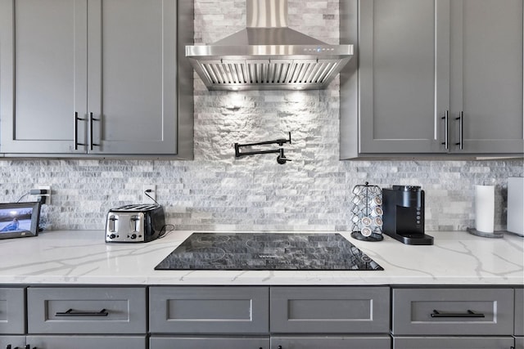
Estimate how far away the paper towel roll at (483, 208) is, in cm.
157.7
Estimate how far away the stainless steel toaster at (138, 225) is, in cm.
141.6
